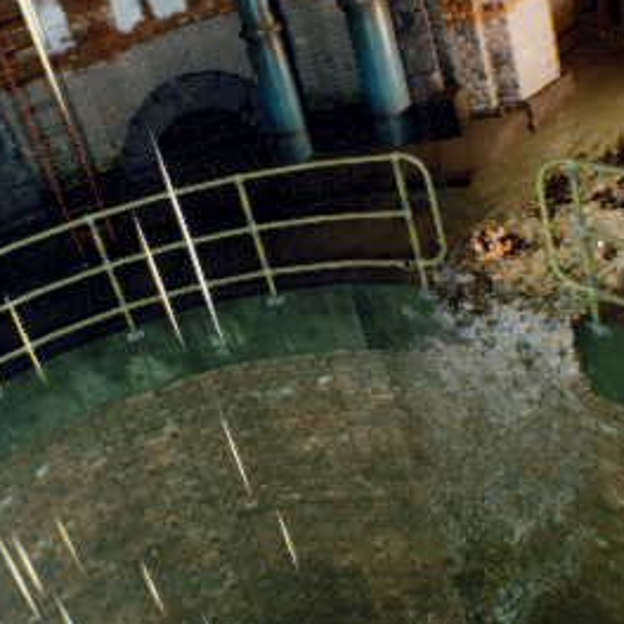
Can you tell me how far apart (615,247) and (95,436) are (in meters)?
5.34

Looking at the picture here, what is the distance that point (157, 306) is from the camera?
7559 mm

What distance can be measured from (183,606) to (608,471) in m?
5.08

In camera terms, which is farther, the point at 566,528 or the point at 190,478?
the point at 190,478

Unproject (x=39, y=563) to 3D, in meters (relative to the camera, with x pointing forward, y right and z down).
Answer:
(8.06, -2.88, 2.57)

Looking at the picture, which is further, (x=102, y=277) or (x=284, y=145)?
(x=284, y=145)

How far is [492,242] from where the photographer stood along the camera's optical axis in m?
7.13

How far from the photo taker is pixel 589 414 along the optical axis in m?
6.67

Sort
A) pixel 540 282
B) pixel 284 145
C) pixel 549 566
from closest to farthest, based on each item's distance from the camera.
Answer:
pixel 540 282 < pixel 549 566 < pixel 284 145

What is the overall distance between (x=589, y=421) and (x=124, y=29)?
6911 mm

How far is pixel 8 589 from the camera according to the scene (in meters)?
7.94

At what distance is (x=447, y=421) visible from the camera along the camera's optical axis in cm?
773

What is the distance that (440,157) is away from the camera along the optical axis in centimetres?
863

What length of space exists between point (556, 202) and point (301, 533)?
4614mm

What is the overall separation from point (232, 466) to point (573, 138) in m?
5.27

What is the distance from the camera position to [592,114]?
9.16 metres

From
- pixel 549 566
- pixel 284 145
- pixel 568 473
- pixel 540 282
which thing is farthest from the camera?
pixel 284 145

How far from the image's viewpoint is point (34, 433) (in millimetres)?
7310

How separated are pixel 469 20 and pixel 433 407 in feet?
14.1

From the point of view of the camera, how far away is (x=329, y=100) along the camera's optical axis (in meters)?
9.58

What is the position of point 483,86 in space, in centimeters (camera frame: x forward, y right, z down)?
(881, 196, -267)

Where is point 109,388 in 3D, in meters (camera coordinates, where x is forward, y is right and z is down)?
(7.50, -2.03, 0.73)
